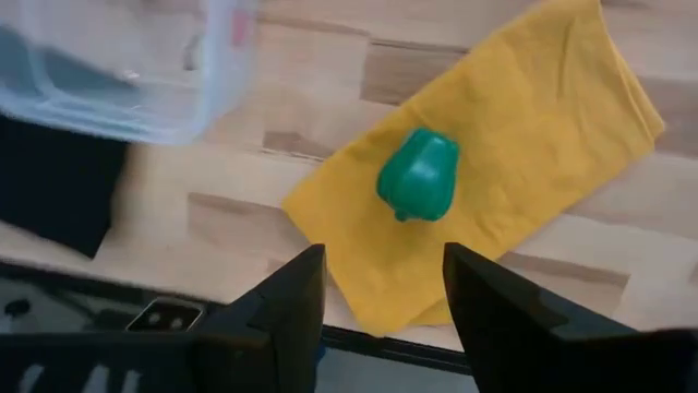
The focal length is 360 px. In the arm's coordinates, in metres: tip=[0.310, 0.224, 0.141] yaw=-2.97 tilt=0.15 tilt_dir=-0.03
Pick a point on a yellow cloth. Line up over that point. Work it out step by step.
Yellow cloth: at (513, 142)
Spot straight below the gripper: (399, 174)
Gap right in the image ~ 0.070 m
Gap up in the image ~ 0.014 m
Image right, in the arm's axes = (cos(yaw), sin(yaw)) = (cos(-2.97), sin(-2.97)) = (-0.985, -0.171)
Image up, in the arm's axes = (-sin(yaw), cos(yaw)) = (0.171, -0.985)
Move = gap right * image right + gap up * image up = 0.070 * (-0.985, -0.171) + 0.014 * (0.171, -0.985) = (-0.067, -0.026) m
Goal = tip + move = (0.310, 0.224) + (-0.067, -0.026) = (0.243, 0.198) m
Distance to move = sqrt((-0.067)**2 + (-0.026)**2) = 0.072 m
Lined up to begin with (within 0.02 m)? 0.072 >= 0.02, so no
